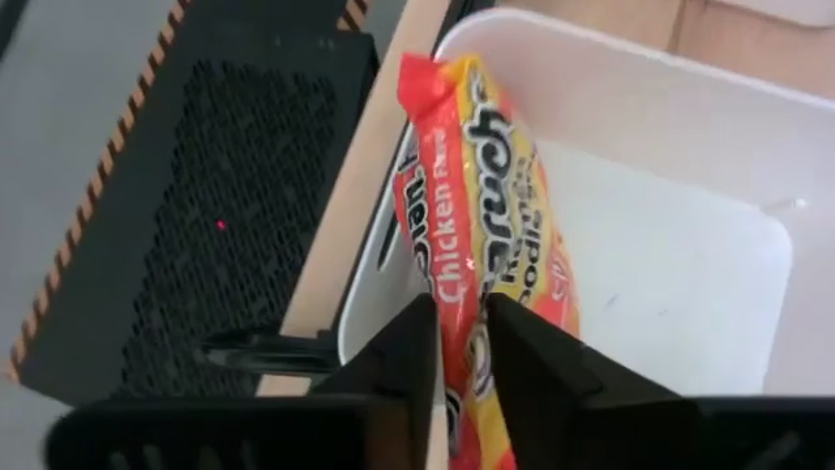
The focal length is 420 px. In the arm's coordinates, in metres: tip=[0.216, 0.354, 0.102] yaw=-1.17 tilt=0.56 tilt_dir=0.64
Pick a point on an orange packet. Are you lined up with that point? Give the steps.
Orange packet: at (485, 235)
Going straight down, the gripper lands at: (460, 312)
Offset right in the image: about 0.007 m
Offset up in the image: about 0.017 m
Image right, in the arm's axes = (cos(yaw), sin(yaw)) = (cos(-1.17), sin(-1.17)) = (0.390, -0.921)
Image up, in the arm's axes = (-sin(yaw), cos(yaw)) = (0.921, 0.390)
Move = offset right * image right + offset up * image up = 0.007 * (0.390, -0.921) + 0.017 * (0.921, 0.390) = (0.018, 0.000) m
Goal = tip + move = (0.216, 0.354) + (0.018, 0.000) = (0.234, 0.354) m
Length of the move = sqrt(0.018^2 + 0.000^2) = 0.018 m
Lined up (within 0.02 m)? 0.018 < 0.02, so yes
